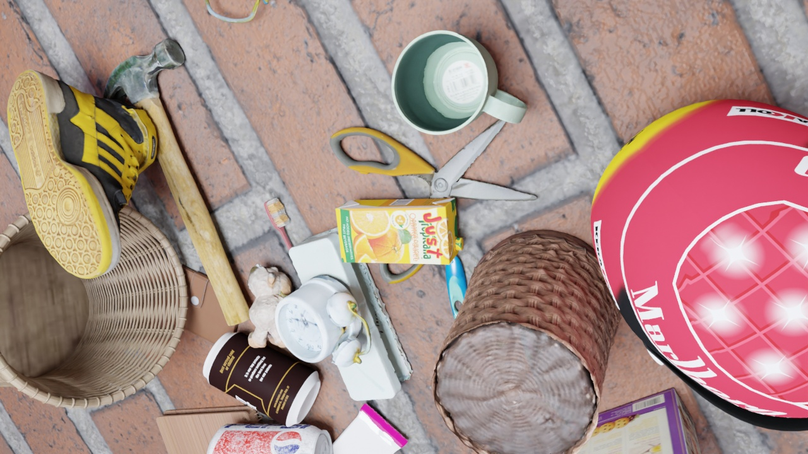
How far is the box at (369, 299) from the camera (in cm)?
65.3
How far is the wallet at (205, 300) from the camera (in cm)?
74.2
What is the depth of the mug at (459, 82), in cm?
51.7
